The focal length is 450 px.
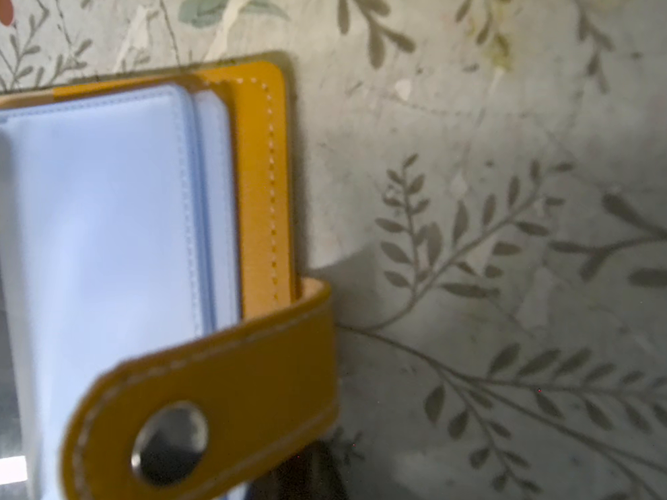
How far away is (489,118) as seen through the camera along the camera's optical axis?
79 millimetres

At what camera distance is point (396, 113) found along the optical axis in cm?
8.3

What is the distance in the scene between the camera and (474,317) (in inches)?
3.37

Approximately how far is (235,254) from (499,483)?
64mm

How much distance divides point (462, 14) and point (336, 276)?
5.0 cm

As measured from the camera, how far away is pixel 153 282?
0.091m

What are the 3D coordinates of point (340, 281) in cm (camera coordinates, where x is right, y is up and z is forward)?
(0.1, -0.6, 9.1)

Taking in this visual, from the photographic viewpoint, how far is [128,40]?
94 mm

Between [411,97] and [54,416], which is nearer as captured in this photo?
[411,97]

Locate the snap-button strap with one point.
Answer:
(206,410)

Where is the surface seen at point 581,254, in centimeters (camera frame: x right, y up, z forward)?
(4.1, 0.0, 7.9)

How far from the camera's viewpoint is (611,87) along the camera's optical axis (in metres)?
0.073

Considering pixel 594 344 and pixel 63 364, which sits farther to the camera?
pixel 63 364

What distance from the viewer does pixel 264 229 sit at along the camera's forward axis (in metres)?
0.087

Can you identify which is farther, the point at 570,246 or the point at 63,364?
the point at 63,364

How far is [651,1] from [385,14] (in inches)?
1.60

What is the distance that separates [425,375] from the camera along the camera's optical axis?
0.090 metres

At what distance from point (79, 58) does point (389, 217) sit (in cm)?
7.9
